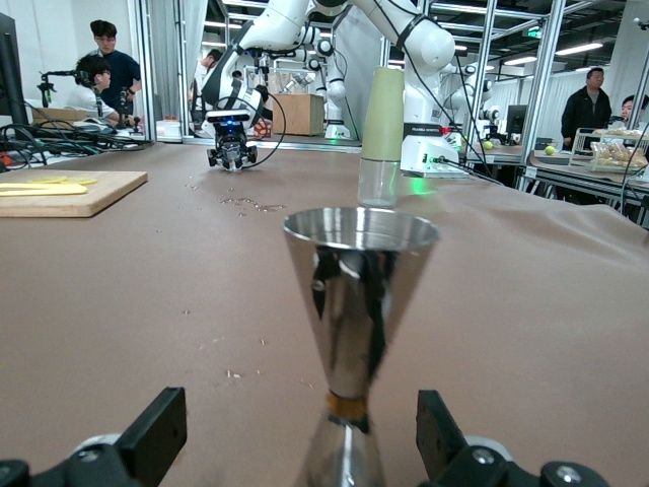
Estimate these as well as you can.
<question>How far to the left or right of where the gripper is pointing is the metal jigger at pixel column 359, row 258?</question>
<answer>0.018 m right</answer>
